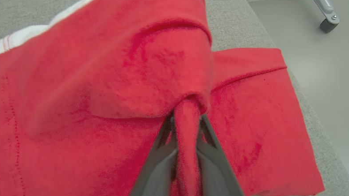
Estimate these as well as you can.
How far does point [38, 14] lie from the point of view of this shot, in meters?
Somewhere near 0.248 m.
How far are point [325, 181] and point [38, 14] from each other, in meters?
Around 0.352 m.
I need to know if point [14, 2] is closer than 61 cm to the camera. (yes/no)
Yes.
